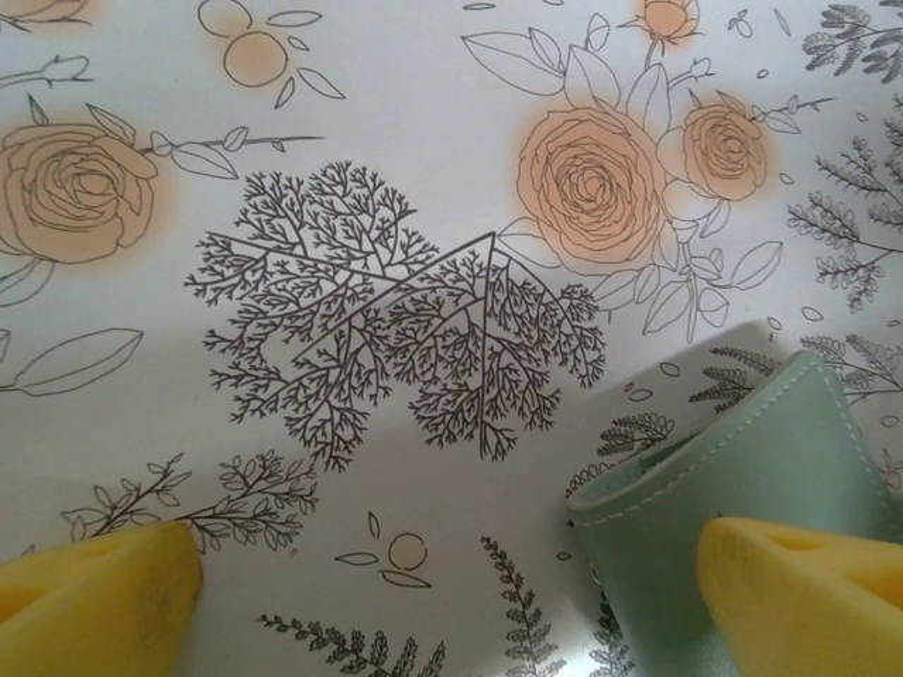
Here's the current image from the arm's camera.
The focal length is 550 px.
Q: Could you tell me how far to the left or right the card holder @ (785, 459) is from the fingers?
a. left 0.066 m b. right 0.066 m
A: b. right 0.066 m
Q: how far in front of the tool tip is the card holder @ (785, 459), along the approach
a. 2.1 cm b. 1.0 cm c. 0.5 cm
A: a. 2.1 cm
